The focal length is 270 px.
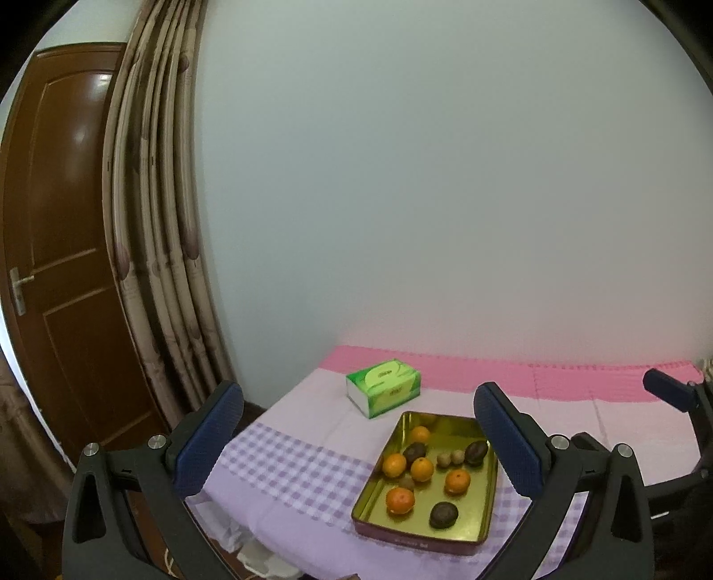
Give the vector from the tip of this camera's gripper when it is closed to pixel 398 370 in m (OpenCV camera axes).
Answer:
(0.087, 0.111, 0.442)

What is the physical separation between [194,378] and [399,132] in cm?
120.3

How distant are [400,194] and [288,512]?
0.70 m

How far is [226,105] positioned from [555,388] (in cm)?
140.8

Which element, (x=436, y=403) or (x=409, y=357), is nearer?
(x=436, y=403)

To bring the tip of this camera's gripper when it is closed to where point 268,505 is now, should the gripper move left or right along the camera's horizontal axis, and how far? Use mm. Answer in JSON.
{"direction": "left", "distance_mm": 136}

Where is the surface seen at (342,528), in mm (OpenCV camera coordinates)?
(-21, 313, 284)

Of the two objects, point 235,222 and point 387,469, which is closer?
point 387,469

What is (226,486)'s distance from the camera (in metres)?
0.35

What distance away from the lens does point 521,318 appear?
59.4 centimetres

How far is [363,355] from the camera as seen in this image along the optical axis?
77.9cm

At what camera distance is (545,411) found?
0.44 metres

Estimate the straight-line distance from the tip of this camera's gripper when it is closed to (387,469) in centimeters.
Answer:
32.2

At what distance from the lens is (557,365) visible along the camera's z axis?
571 mm

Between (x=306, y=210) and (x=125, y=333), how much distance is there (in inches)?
33.04

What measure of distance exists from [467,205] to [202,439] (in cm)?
64.9

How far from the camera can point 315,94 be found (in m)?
0.64

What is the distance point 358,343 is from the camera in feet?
2.73

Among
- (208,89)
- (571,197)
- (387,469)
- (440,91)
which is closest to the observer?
(387,469)

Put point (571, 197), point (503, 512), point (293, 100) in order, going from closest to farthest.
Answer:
point (503, 512), point (571, 197), point (293, 100)

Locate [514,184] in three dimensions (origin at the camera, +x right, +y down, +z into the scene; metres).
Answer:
(0.356, -0.269, 0.510)

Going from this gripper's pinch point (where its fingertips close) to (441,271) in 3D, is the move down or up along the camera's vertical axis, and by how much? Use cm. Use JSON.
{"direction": "up", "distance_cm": 11.1}

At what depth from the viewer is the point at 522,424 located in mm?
73

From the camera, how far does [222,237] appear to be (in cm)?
97.9

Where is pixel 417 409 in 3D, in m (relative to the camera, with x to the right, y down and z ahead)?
(0.123, 0.222, 0.529)

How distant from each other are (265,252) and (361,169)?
43.5 cm
